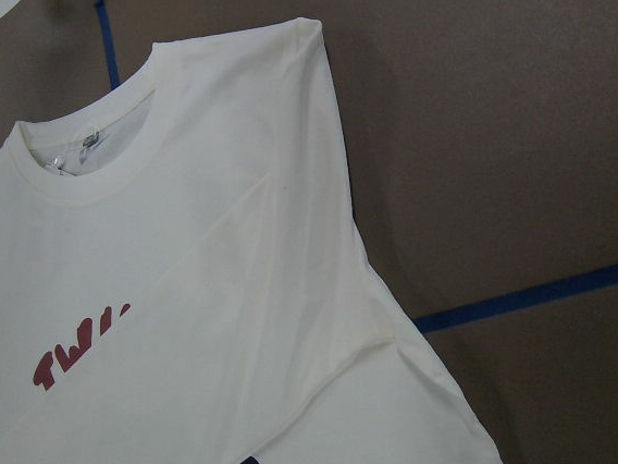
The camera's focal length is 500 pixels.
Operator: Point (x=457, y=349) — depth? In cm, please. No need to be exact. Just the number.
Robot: 29
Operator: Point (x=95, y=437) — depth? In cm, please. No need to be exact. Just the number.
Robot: 39
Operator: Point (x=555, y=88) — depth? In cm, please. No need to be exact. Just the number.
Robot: 29
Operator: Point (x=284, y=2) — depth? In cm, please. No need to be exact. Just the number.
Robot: 37
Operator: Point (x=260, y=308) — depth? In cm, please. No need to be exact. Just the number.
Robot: 34
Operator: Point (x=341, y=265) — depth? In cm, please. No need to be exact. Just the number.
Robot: 33
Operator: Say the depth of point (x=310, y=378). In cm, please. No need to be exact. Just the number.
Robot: 32
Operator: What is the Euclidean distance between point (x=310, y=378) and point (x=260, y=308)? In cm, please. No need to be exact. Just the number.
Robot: 6
